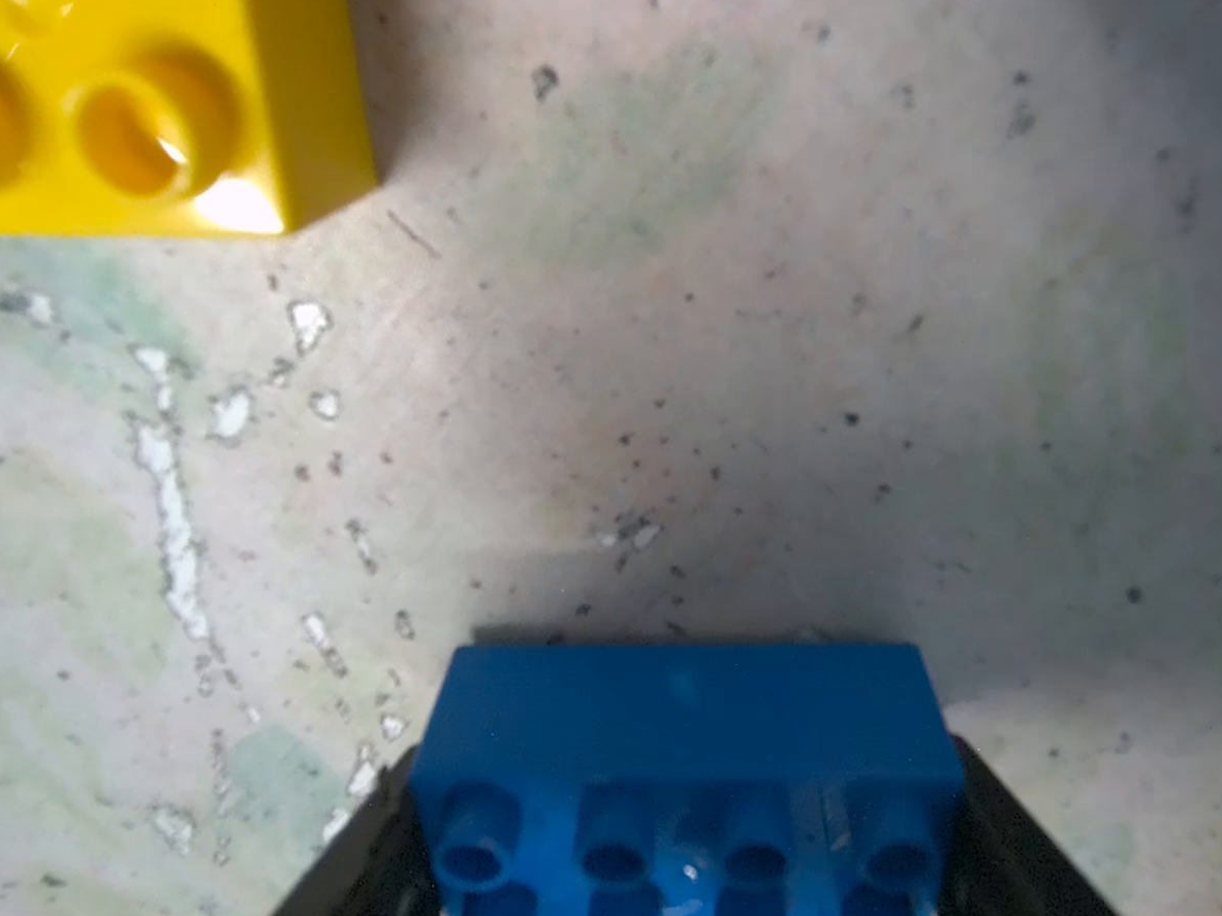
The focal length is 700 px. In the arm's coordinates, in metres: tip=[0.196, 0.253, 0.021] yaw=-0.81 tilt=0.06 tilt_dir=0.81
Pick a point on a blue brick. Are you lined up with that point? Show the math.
Blue brick: pixel (685, 761)
Going straight down, the gripper lands at: (670, 764)
Error right in the image ≈ 0.002 m
Error up in the image ≈ 0.015 m
Image right, in the arm's axes = (cos(yaw), sin(yaw)) = (cos(-0.81), sin(-0.81)) = (0.689, -0.724)
Image up, in the arm's axes = (-sin(yaw), cos(yaw)) = (0.724, 0.689)
Move = error right × image right + error up × image up = 0.002 × (0.689, -0.724) + 0.015 × (0.724, 0.689) = (0.012, 0.009) m
Goal = tip + move = (0.196, 0.253) + (0.012, 0.009) = (0.208, 0.262) m
Length of the move = √(0.012² + 0.009²) = 0.015 m
Lined up (within 0.02 m)? 0.015 < 0.02, so yes
